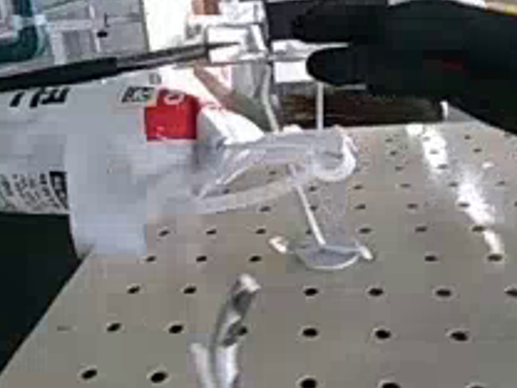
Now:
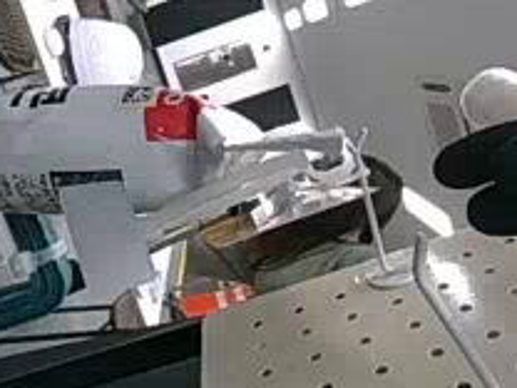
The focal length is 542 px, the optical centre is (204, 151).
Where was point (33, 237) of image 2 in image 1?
[20, 7]
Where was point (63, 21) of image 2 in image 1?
out of view
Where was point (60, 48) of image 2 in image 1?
out of view
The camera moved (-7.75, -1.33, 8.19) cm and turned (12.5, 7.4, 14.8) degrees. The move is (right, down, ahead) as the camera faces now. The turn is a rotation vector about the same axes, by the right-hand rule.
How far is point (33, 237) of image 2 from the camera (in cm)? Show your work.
Match in image 1: (20, 7)
Lens distortion: small
With the camera's turn undone = (20, 7) rotated by (-12.5, -7.4, -14.8) degrees = (-73, 185)
Disparity in x = -73 - 33 = -106 px
Pixels from centre = -73 - 204 = -277 px
Depth = (focal length * move right - pixels from centre * move ahead) / disparity = (542 * (-7.75) - (-277) * 8.19) / (-106) = (-4200.5 - (-2268.63)) / (-106) = -1931.87 / (-106) = 18.2 cm
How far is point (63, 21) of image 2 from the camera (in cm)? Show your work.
Match in image 1: out of view, so can't triangulate
Estimated depth: about 139.1 cm
